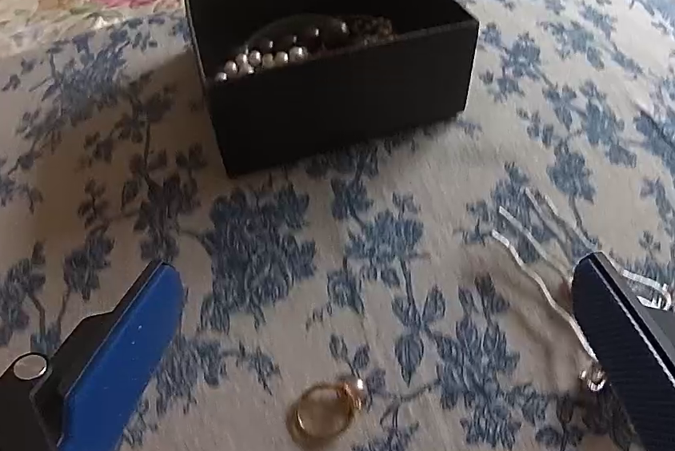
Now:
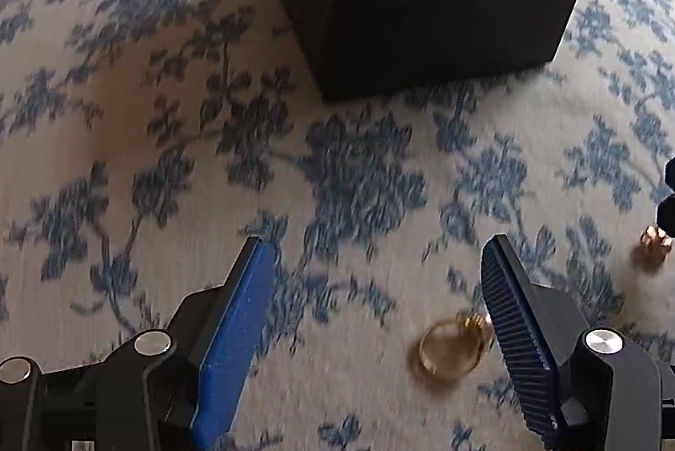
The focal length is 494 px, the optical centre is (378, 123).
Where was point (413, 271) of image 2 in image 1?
[297, 338]
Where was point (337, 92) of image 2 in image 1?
[238, 168]
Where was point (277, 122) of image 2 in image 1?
[185, 200]
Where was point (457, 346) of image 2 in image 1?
[332, 408]
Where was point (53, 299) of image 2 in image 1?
[2, 363]
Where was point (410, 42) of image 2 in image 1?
[298, 115]
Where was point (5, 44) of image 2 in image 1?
out of view
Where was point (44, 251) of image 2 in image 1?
out of view
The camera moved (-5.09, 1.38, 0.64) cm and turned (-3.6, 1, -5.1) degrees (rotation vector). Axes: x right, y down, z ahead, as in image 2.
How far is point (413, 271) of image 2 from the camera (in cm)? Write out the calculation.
In image 1: (297, 338)
Lens distortion: too large to triangulate
Depth ≈ 16.4 cm
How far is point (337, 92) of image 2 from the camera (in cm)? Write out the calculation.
In image 1: (238, 168)
Lens distortion: small
With the camera's turn undone = (238, 168) rotated by (3.6, -1, 5.1) degrees = (227, 124)
Parallax in x = 227 − 337 = -110 px
Pixels from centre = 227 − 378 = -151 px
Depth = (focal length × move right − pixels from centre × move ahead) ÷ parallax = (494 × (-5.09) − (-151) × 0.64) ÷ (-110) = (-2514.46 − (-96.64)) ÷ (-110) = -2417.82 ÷ (-110) = 22.0 cm
